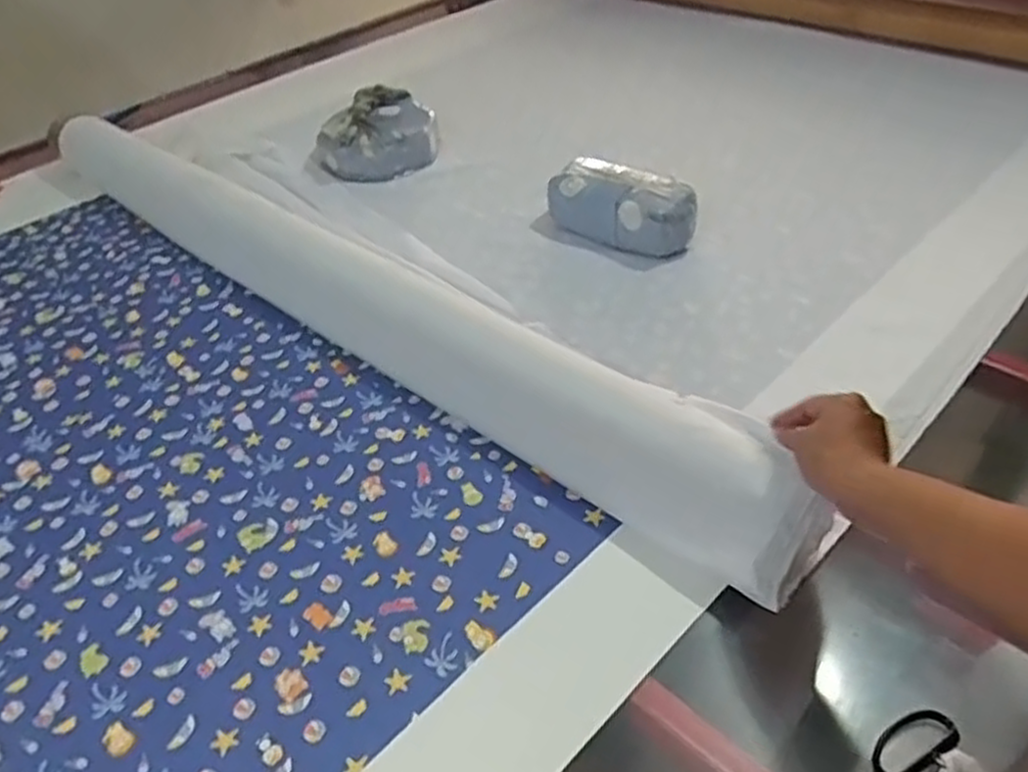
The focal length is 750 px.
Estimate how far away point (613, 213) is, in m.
1.14
